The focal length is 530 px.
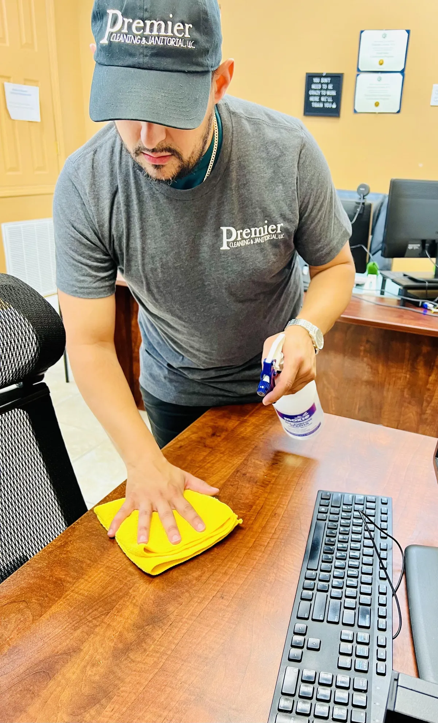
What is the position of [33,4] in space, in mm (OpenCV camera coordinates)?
(-1362, -2608, 3885)

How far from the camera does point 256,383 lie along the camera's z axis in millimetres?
1209

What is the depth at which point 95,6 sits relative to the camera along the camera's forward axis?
81cm

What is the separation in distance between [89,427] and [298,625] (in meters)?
2.35

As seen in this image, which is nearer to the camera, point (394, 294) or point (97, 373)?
point (97, 373)

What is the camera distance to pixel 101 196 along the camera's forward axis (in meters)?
0.98

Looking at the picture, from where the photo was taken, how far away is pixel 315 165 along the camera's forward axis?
107 centimetres

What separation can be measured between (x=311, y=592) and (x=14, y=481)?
1.55 ft

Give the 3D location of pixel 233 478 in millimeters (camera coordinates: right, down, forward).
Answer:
(26, 203, 923)

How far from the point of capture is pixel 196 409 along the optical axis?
4.16 ft

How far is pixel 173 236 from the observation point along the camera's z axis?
1009 mm

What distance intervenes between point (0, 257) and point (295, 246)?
3393 mm

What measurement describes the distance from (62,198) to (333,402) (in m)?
1.68

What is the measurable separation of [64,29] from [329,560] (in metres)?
4.73

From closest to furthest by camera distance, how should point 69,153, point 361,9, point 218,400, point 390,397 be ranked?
point 218,400, point 390,397, point 361,9, point 69,153

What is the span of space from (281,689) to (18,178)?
4.16 meters

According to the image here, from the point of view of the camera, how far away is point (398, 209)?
227 centimetres

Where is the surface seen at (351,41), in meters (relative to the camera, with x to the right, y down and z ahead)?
(0.91, -2.20, 3.64)

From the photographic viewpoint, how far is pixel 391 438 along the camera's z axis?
1044mm

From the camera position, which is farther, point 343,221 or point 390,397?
point 390,397

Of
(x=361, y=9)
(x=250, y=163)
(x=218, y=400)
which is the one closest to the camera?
(x=250, y=163)

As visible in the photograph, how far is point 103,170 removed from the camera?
985 mm

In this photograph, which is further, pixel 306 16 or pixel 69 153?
pixel 69 153
